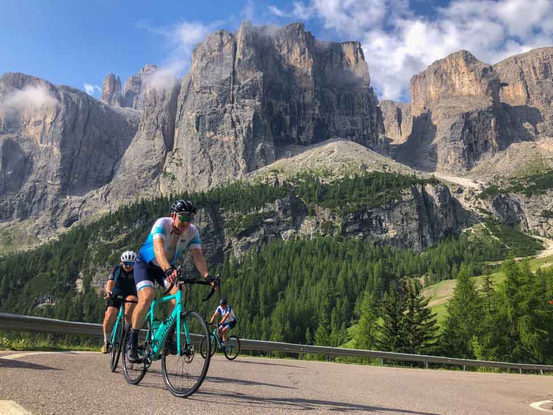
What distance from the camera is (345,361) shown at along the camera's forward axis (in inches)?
1102

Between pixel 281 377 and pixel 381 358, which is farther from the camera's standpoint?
pixel 381 358

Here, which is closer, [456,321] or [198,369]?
[198,369]

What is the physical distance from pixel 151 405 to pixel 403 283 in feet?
173

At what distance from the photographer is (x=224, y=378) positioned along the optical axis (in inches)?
357

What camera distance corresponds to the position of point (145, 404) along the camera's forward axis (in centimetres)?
491

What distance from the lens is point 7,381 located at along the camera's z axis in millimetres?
5547

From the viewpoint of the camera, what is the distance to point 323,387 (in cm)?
923

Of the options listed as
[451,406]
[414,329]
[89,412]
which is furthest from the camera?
[414,329]

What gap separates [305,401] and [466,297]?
53.0m

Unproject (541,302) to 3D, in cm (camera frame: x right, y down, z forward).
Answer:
(2611, 940, 4097)

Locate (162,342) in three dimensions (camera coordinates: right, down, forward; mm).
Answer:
(-1584, 1876, 5770)

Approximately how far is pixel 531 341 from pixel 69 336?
40.8 metres

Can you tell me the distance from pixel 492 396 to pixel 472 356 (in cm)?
4408

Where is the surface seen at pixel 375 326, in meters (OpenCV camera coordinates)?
(13.94, 16.75, 58.69)

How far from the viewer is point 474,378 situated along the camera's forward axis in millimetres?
18406

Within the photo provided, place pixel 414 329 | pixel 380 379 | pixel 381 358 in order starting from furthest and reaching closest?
1. pixel 414 329
2. pixel 381 358
3. pixel 380 379

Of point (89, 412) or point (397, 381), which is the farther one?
point (397, 381)

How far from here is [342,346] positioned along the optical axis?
75.6 m

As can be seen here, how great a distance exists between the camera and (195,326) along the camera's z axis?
5.03 meters

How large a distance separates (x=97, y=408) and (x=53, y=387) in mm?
1503

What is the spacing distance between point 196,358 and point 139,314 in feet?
4.75

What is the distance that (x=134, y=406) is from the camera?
4.74m
